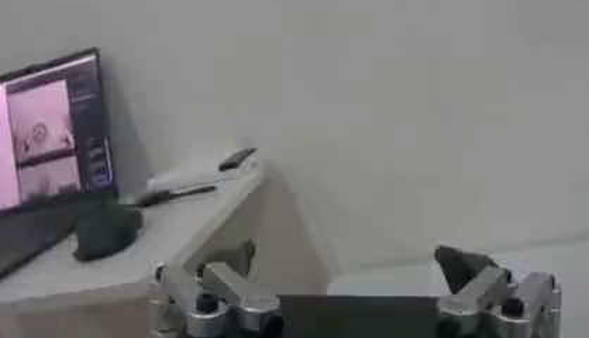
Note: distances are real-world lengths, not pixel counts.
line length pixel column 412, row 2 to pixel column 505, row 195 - 310 millimetres
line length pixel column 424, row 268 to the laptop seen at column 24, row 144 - 712 millimetres
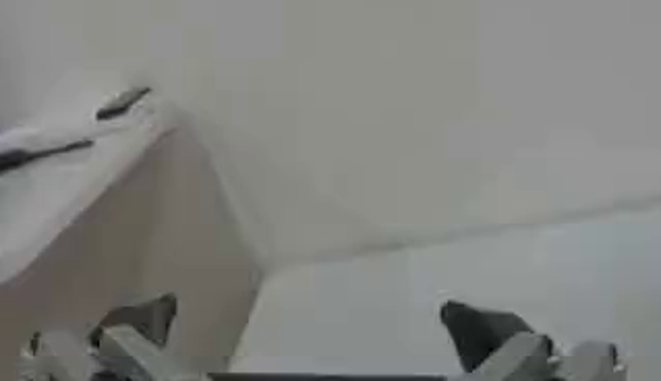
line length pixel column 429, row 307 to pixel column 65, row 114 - 436 millimetres
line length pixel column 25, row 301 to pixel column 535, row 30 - 686 millimetres
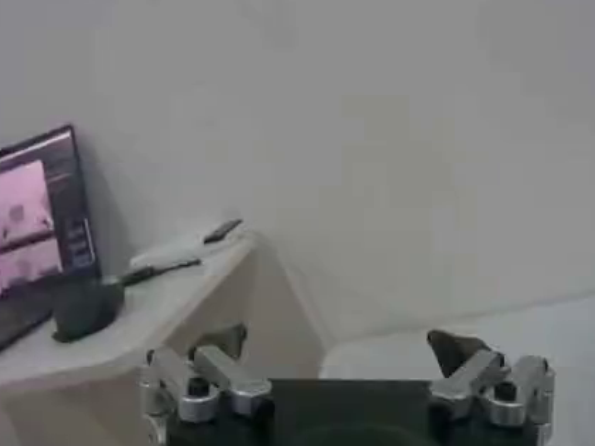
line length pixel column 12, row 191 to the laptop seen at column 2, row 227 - 63 millimetres
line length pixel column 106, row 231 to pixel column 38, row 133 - 201 millimetres
